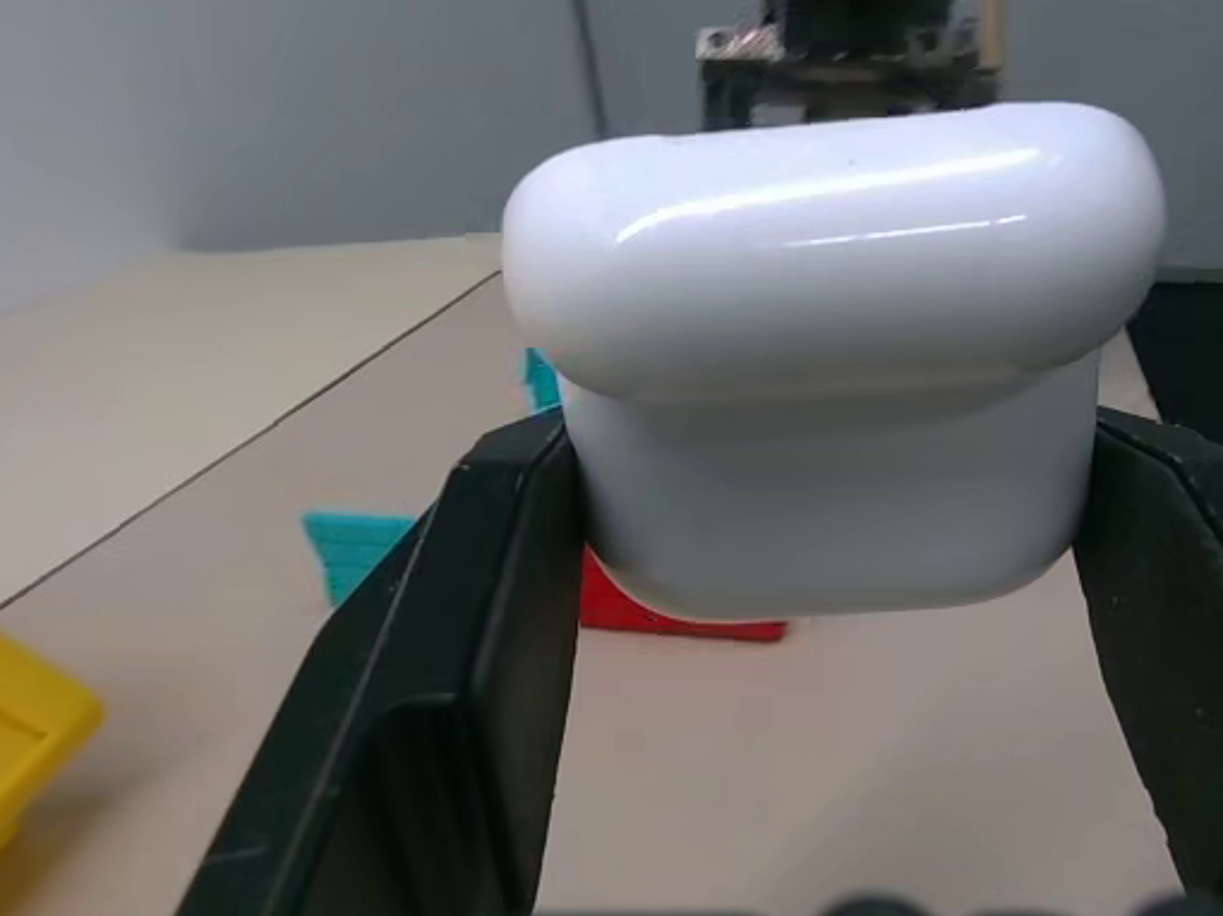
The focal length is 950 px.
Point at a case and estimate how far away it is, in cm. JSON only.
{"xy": [828, 351], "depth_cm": 7.1}
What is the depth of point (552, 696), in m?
0.077
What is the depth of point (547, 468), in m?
0.082
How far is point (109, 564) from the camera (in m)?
0.329
